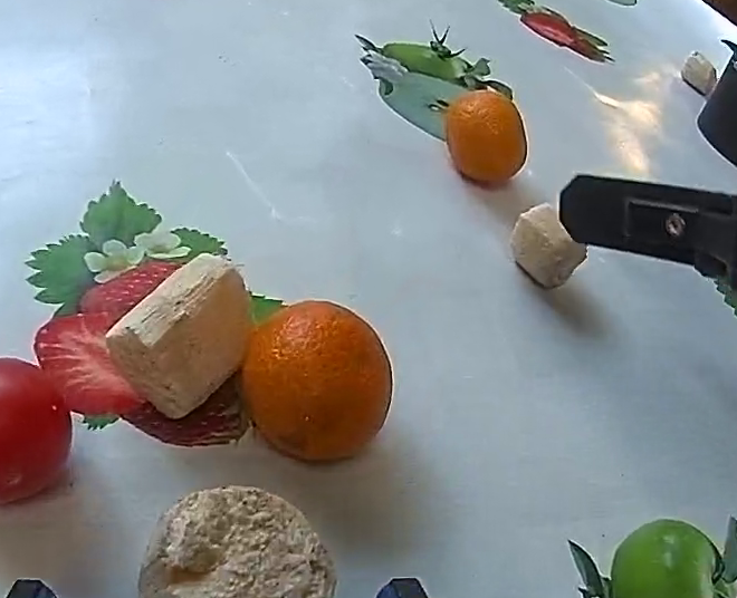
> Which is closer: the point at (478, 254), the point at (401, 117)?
The point at (478, 254)
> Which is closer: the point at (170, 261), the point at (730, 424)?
The point at (170, 261)
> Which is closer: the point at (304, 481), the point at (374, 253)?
The point at (304, 481)
